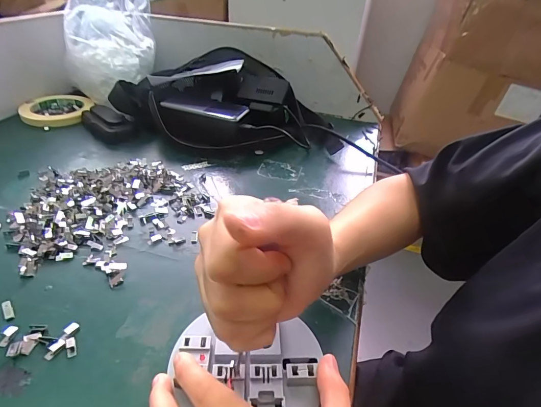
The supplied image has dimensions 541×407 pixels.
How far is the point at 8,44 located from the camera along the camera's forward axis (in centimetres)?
51.9

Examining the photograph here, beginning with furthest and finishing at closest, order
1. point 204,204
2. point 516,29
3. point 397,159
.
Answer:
1. point 397,159
2. point 516,29
3. point 204,204

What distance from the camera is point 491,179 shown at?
267mm

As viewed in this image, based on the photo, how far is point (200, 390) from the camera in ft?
0.59

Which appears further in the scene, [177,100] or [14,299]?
[177,100]

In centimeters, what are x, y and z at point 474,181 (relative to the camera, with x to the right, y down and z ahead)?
(16.7, -1.8, 27.8)

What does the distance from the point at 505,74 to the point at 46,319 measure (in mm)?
1465

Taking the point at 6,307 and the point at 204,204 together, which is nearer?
the point at 6,307

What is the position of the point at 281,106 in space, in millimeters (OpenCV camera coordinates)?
(16, -144, 502)

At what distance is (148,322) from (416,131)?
126.6 centimetres

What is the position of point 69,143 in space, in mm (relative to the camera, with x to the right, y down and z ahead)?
(-291, -86, 491)

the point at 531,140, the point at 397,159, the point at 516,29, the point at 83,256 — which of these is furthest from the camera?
the point at 397,159

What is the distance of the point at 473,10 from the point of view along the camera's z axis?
1.14 meters

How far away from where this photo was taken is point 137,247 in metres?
0.33

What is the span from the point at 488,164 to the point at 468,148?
1.27 inches

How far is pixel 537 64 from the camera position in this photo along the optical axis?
3.807 ft

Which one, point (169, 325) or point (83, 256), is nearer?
point (169, 325)

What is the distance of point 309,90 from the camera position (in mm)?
615

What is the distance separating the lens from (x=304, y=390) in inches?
8.57

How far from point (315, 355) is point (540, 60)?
1.41m

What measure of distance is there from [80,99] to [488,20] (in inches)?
50.39

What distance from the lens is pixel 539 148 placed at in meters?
0.24

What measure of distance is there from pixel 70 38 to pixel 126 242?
0.40 m
